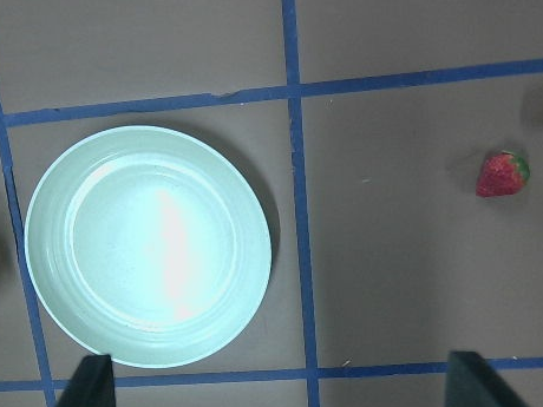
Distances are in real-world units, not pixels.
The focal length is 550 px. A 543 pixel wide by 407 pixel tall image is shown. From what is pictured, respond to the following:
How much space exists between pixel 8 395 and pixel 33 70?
291 millimetres

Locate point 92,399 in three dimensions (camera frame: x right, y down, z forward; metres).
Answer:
(-0.040, 0.044, 0.120)

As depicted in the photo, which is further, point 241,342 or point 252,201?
point 241,342

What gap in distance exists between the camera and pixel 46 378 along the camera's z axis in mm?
478

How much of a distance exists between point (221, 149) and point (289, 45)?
93mm

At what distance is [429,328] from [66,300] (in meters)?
0.30

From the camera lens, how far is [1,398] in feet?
1.59

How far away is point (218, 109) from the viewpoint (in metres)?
0.43

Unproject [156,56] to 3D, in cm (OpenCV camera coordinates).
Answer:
(-8.8, -11.2, 42.2)

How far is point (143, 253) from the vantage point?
446mm

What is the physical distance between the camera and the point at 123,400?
1.573 feet

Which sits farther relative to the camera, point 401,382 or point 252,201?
point 401,382

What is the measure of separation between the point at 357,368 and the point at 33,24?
380mm

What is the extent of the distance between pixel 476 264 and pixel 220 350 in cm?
22.1

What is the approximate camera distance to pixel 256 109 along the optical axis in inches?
16.83

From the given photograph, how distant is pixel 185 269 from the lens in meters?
0.45

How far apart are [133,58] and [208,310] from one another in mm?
208

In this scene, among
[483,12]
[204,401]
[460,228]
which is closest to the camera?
[483,12]

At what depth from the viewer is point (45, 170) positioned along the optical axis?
1.449 ft

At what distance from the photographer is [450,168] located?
432mm

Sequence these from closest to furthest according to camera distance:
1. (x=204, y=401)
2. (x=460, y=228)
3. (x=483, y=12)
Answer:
(x=483, y=12)
(x=460, y=228)
(x=204, y=401)

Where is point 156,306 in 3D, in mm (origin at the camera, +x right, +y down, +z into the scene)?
(-96, 86, 453)

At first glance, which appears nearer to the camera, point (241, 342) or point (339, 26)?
point (339, 26)
